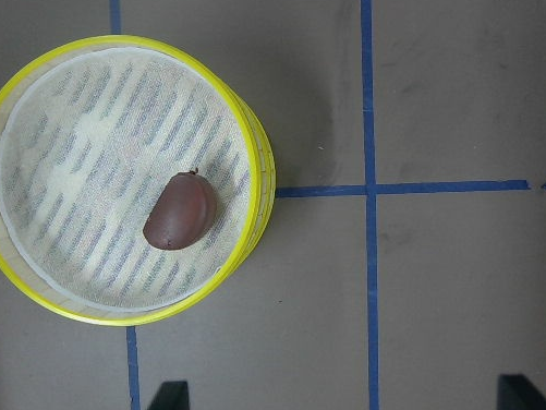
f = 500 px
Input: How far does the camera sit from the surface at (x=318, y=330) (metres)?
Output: Approx. 0.504 m
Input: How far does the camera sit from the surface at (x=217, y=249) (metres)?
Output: Approx. 0.416 m
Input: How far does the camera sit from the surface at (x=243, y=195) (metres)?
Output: Approx. 0.410 m
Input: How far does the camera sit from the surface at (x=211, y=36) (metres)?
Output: Approx. 0.485 m
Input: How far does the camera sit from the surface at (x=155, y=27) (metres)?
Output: Approx. 0.489 m
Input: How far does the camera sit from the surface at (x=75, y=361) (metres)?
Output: Approx. 0.529 m
